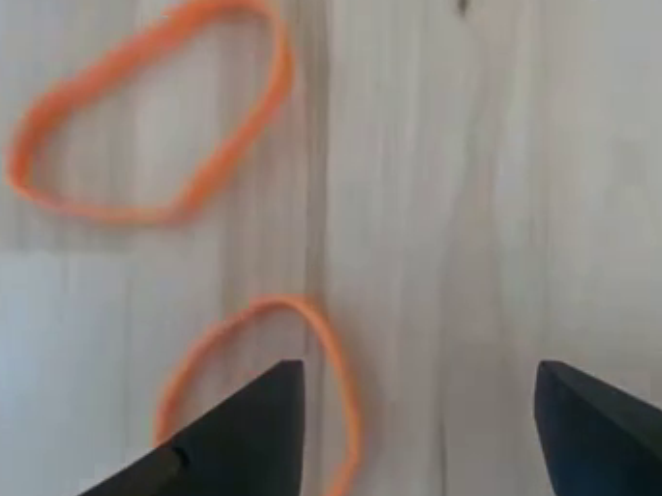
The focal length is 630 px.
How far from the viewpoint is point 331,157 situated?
0.140 metres

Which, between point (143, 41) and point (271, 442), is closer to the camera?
point (271, 442)

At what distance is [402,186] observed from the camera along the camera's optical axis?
5.35 inches

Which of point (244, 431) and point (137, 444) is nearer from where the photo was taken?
point (244, 431)

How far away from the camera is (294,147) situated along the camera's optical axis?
0.142 m

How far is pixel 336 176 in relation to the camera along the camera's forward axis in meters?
0.139

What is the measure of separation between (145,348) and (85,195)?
0.128ft

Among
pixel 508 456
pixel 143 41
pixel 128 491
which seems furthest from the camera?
pixel 143 41

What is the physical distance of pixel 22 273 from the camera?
155 mm

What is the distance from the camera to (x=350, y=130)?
5.49 inches

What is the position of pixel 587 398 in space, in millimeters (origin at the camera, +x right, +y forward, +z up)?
(36, 85, -21)

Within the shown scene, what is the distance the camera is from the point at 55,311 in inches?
5.99

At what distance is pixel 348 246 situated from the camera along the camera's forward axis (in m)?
0.138

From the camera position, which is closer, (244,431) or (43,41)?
(244,431)

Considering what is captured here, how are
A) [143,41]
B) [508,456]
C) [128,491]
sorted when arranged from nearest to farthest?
[128,491], [508,456], [143,41]

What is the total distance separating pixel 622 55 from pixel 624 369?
65 millimetres

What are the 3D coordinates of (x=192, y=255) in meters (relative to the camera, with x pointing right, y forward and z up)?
(-0.031, 0.145, -0.002)

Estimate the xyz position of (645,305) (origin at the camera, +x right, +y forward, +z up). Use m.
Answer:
(0.064, 0.123, -0.012)

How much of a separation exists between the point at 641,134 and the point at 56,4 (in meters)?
0.138

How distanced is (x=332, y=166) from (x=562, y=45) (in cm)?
5.5

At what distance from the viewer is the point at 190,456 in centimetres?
6.9

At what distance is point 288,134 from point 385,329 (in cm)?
4.8

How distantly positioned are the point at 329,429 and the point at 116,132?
85mm
